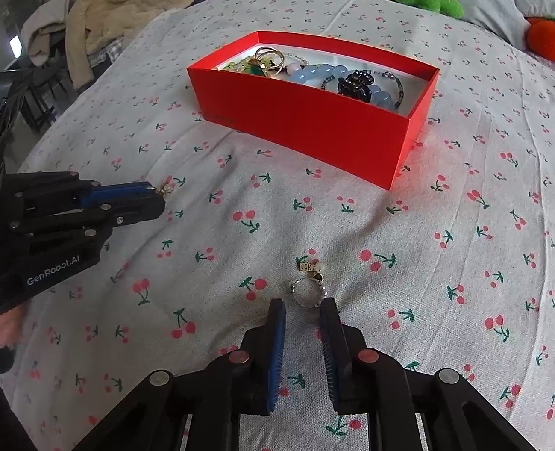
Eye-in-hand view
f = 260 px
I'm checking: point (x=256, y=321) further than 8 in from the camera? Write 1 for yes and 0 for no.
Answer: 0
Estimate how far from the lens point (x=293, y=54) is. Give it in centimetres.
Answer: approx. 20.0 cm
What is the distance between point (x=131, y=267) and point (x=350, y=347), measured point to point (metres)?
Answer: approx. 0.137 m
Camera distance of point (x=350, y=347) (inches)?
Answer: approx. 3.1 in
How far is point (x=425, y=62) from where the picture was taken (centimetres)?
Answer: approx. 23.7 cm
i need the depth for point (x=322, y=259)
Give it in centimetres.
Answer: approx. 13.4 cm
